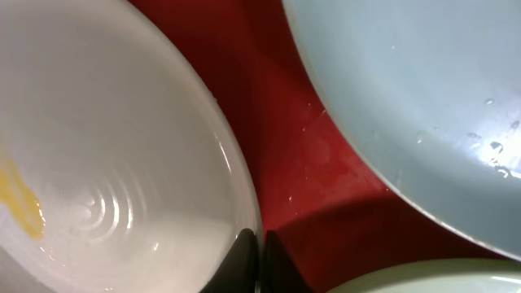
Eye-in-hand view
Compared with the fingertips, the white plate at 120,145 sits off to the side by 6 centimeters to the left.
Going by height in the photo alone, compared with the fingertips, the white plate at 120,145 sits higher.
